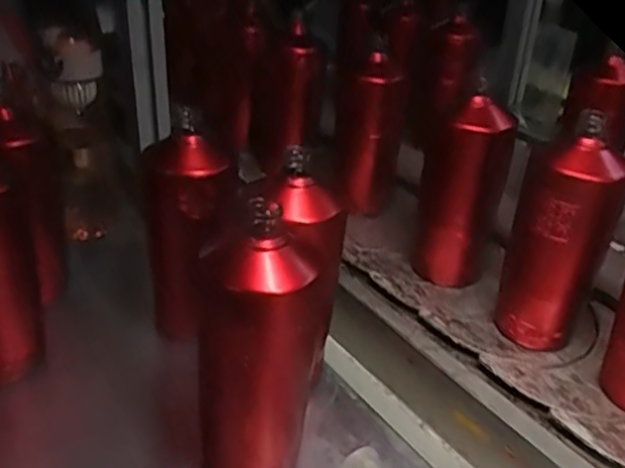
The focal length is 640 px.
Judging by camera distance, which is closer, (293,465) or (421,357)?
(293,465)

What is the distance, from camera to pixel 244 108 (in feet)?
3.46

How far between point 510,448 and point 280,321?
0.774 feet

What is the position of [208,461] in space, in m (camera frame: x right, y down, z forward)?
(-0.077, 0.169, 0.474)

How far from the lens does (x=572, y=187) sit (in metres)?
0.53

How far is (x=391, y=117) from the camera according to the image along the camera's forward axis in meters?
0.80

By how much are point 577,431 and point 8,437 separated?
457 millimetres

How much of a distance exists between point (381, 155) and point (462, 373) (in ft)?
1.15

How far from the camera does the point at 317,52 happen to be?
879 mm

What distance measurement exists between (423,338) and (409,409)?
0.07 metres

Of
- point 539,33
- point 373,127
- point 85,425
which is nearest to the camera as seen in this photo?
point 85,425

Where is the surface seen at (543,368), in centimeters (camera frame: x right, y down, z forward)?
(20.8, 12.1, 57.4)

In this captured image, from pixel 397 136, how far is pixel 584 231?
32.5 centimetres

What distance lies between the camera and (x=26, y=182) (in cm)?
64.8

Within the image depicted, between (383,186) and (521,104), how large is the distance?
1.774ft

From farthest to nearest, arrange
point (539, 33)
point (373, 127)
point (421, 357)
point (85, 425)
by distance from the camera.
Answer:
point (539, 33)
point (373, 127)
point (85, 425)
point (421, 357)

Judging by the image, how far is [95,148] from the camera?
30.48 inches

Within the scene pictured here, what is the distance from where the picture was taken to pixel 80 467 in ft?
1.93

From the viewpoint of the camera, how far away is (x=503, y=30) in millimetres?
1188

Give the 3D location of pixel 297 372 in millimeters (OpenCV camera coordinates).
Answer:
(-11, 96, 444)

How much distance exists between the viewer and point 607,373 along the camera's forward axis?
0.54 metres

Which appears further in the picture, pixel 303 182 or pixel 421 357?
pixel 421 357

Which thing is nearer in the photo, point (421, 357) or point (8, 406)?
point (8, 406)
